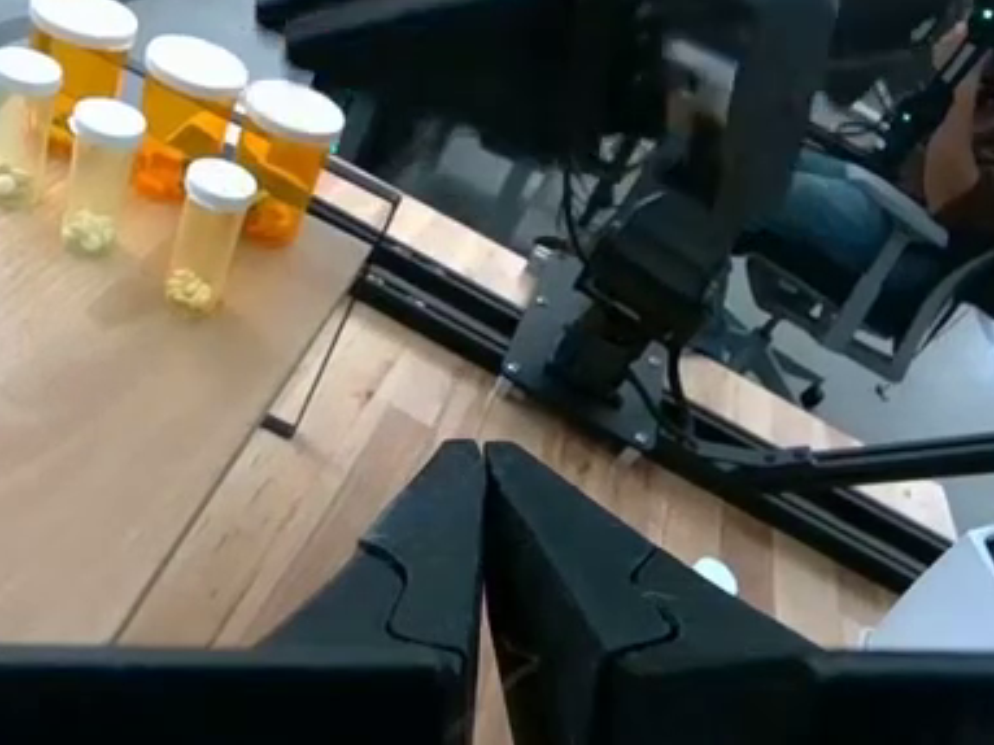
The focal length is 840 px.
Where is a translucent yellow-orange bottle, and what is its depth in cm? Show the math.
Pixel: (294, 120)
Opposite edges: (239, 146), (316, 178)
Size in the image = √((316 − 239)² + (178 − 146)²) = 83 px
Real size ≈ 3.6 cm
Depth = focal length × real size ÷ size in the image = 840 × 3.6 ÷ 83 = 36.4 cm
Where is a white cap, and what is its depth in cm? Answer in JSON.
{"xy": [81, 16], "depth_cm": 35.6}
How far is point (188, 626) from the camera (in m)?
0.40
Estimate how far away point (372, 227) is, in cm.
69.2
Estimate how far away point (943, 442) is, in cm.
56.4
